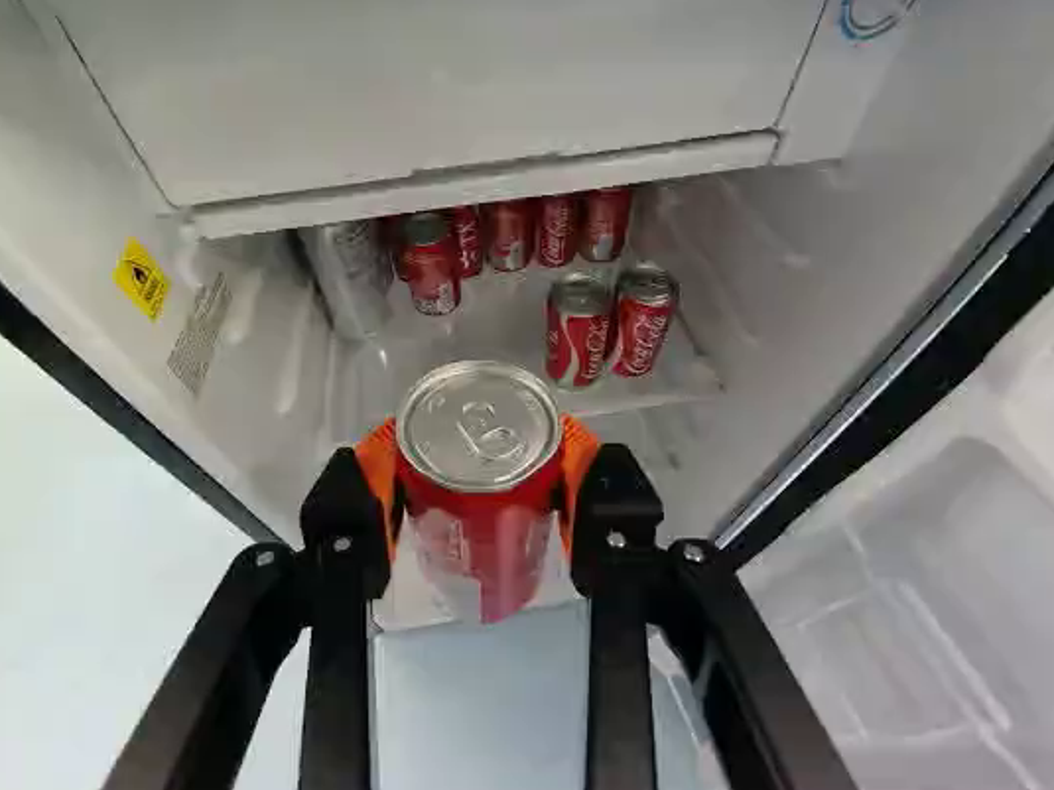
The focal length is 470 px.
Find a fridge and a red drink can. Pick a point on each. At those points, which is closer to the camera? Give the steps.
Fridge: pixel (828, 73), depth ≈ 23.9 cm
Red drink can: pixel (645, 286), depth ≈ 39.1 cm
Depths: 23.9 < 39.1
Answer: fridge
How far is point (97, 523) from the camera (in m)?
0.816
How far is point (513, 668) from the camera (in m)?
0.647
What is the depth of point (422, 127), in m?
0.229
